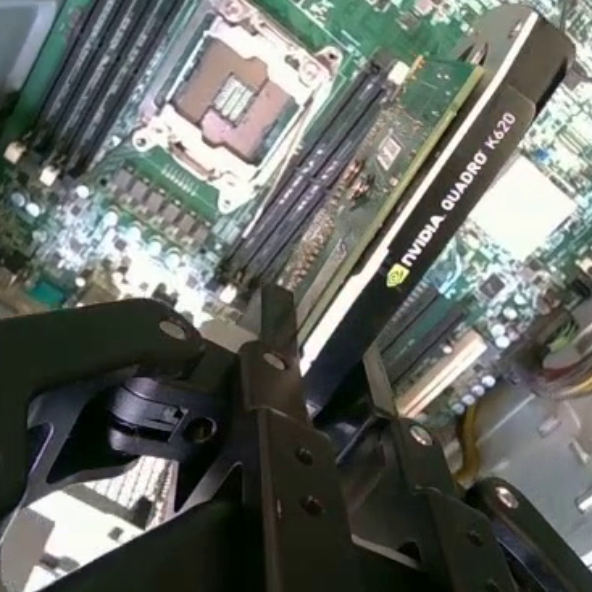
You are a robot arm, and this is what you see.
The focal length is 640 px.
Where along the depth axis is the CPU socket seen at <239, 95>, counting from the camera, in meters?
Depth: 0.326 m.
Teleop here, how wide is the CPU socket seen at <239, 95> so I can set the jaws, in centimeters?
About 7.7 cm, judging by the image.
